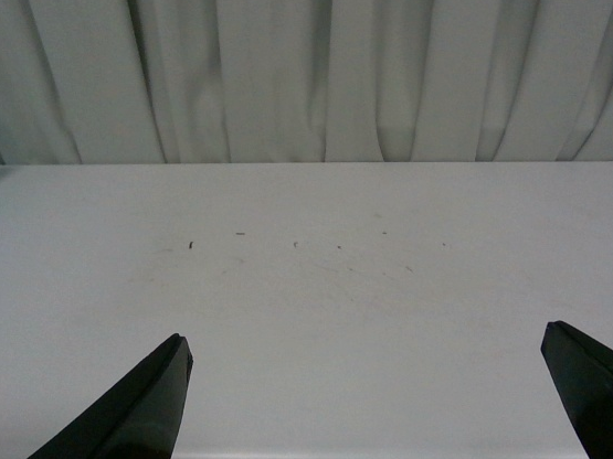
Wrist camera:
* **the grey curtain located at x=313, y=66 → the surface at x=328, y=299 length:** 0.34 meters
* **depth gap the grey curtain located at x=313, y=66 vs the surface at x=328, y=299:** 0.18 meters
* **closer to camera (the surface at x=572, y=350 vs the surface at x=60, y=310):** The surface at x=572, y=350
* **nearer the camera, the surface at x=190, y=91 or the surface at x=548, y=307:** The surface at x=548, y=307
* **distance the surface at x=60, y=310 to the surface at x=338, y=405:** 0.28 meters
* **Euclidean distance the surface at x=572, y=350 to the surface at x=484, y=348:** 0.31 meters
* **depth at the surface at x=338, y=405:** 0.33 meters
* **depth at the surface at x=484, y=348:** 0.37 meters
